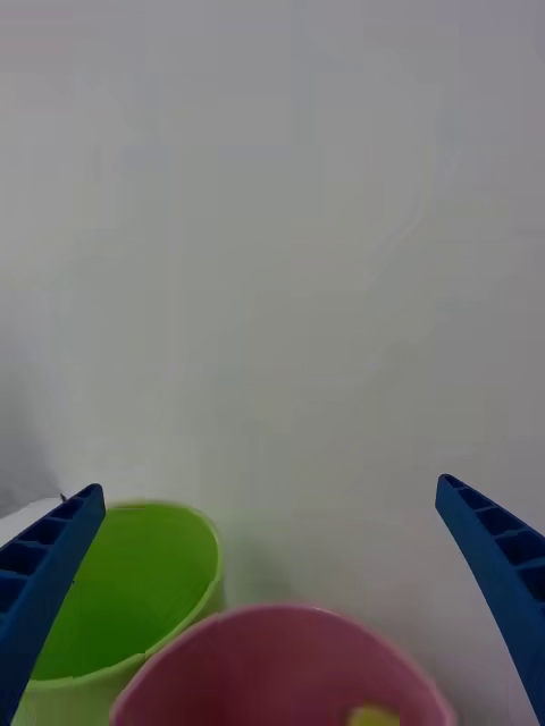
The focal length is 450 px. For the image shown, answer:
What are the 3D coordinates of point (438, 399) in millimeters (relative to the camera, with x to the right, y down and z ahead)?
(110, 22, 287)

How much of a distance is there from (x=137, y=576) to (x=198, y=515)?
106mm

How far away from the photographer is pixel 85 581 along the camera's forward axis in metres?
0.391

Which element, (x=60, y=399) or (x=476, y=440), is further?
(x=60, y=399)

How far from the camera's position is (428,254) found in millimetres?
274

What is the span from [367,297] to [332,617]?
201 mm

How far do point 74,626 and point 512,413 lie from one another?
1.281 ft

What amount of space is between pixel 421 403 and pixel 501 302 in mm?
80

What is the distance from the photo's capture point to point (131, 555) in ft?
1.312

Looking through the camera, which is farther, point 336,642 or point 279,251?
point 279,251

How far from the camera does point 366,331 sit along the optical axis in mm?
308

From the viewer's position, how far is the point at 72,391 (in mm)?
633

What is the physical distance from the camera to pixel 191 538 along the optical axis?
1.224ft

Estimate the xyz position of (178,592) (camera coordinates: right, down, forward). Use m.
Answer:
(-0.081, 0.207, 0.404)

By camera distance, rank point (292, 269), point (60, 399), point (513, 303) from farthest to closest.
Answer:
point (60, 399)
point (292, 269)
point (513, 303)

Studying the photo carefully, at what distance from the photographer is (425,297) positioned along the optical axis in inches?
10.98

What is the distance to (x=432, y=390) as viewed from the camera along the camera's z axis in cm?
28.9
